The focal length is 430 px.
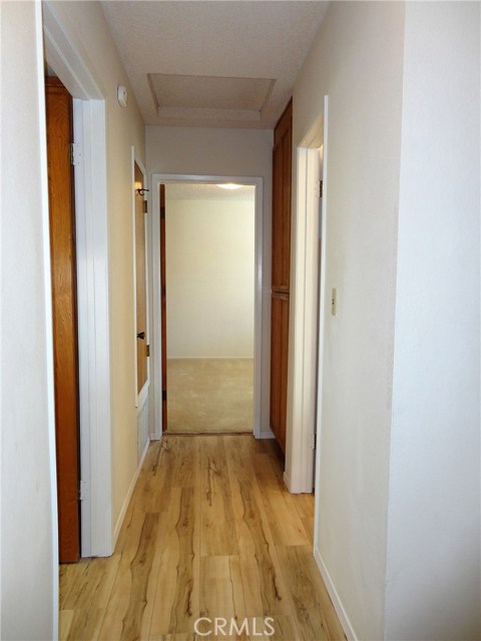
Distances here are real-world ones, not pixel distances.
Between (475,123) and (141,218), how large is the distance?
2304 millimetres

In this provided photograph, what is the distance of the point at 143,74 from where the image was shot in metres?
2.46

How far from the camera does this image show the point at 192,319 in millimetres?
6867

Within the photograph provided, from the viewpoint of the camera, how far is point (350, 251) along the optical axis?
156 cm

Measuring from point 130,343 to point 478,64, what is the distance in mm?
2040

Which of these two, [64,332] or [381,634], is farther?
[64,332]

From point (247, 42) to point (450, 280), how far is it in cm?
167

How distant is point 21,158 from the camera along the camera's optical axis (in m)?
1.03

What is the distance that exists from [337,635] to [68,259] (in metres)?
1.80

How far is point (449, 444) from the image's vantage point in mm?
1232

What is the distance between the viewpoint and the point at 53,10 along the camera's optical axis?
124 cm

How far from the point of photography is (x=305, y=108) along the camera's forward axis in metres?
2.27

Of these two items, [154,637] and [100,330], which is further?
[100,330]

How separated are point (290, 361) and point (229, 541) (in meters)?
1.04

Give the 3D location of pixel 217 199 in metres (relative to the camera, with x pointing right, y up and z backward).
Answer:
(-0.35, 1.88, -6.65)

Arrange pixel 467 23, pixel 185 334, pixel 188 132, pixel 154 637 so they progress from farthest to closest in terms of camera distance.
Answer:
pixel 185 334, pixel 188 132, pixel 154 637, pixel 467 23

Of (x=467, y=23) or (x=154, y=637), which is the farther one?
(x=154, y=637)

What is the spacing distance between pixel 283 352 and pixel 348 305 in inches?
57.8

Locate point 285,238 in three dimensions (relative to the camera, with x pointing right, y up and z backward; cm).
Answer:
(30, 55, -290)

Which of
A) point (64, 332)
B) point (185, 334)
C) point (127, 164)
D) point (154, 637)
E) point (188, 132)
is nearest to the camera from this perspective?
point (154, 637)

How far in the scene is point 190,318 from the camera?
6855 mm

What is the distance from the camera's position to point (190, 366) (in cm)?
635

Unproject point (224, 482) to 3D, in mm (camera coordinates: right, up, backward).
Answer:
(-100, -1047, -2768)
